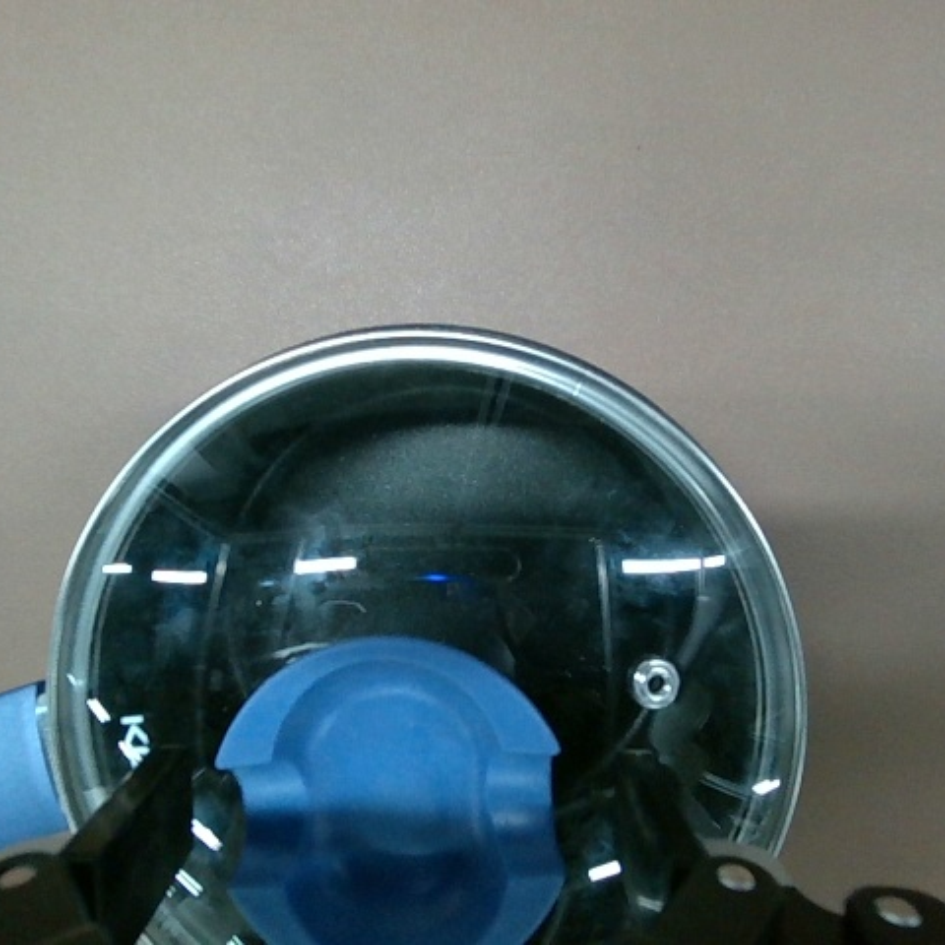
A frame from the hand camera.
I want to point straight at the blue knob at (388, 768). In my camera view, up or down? up
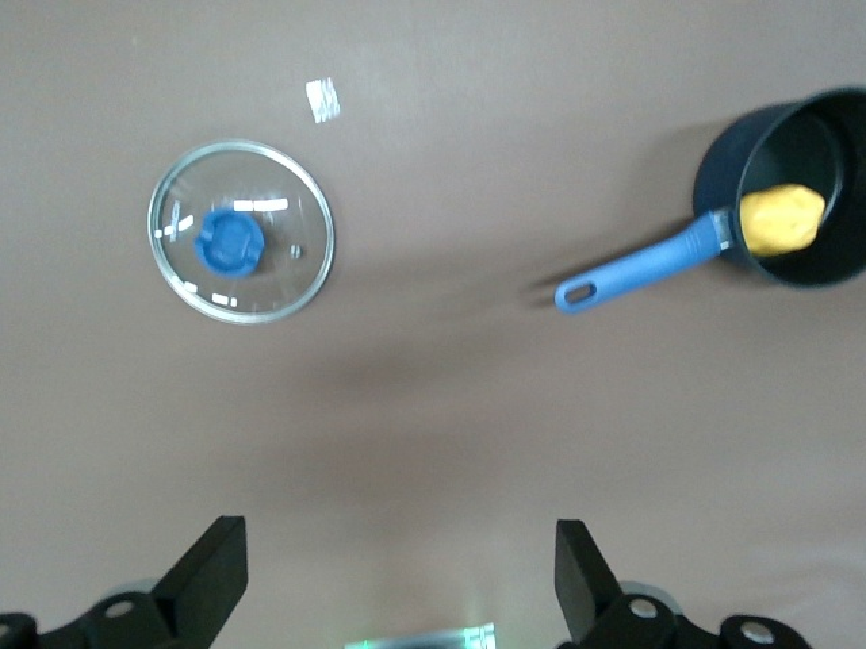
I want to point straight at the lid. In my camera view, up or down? up
